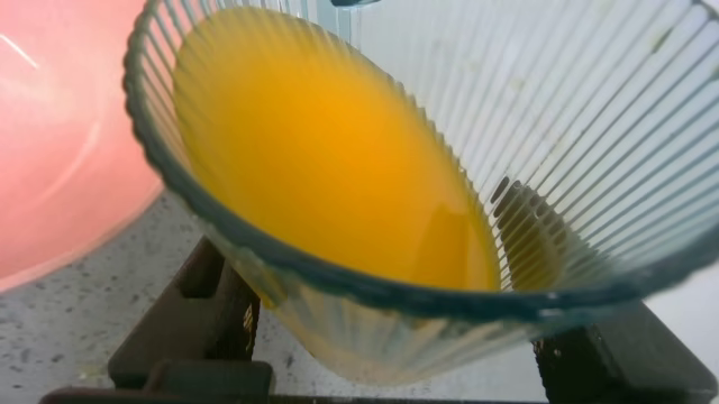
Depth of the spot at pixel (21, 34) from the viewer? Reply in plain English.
In this image, the depth of the spot at pixel (21, 34) is roughly 13.4 cm.
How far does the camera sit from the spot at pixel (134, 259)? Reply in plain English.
Seen from the camera, the spot at pixel (134, 259) lies at a depth of 16.4 cm.
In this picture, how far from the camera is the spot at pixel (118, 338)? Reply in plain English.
The spot at pixel (118, 338) appears at a camera distance of 14.9 cm.
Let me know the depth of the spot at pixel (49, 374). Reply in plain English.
The z-distance from the camera to the spot at pixel (49, 374) is 13.0 cm.
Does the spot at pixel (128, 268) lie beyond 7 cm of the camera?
yes
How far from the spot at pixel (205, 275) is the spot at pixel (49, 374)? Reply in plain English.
The real-world distance between the spot at pixel (49, 374) and the spot at pixel (205, 275) is approximately 10.0 cm.
